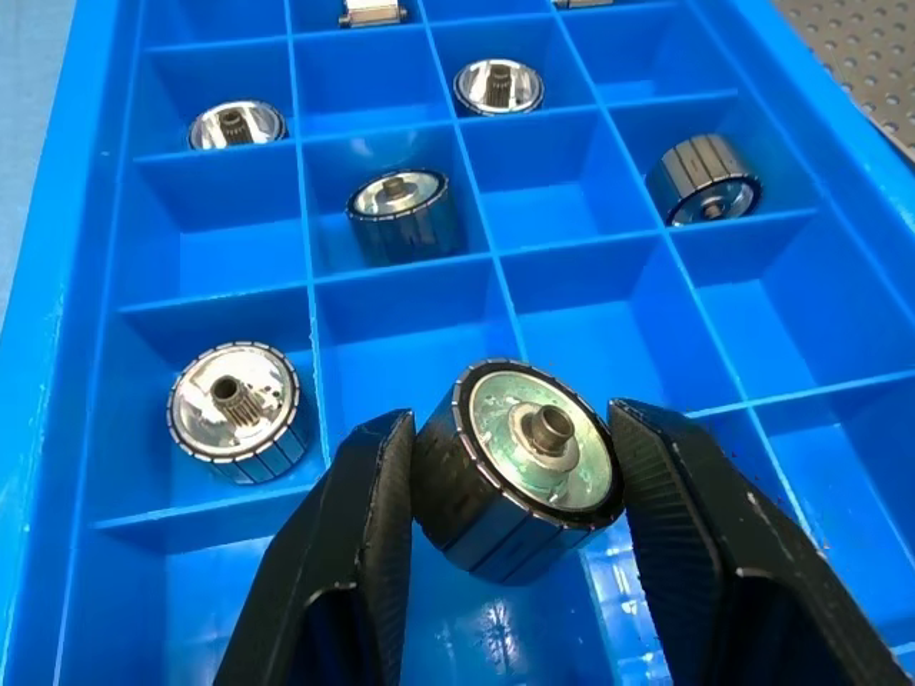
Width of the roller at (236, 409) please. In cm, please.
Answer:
about 3.0 cm
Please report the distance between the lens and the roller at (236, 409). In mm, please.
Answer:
about 133 mm
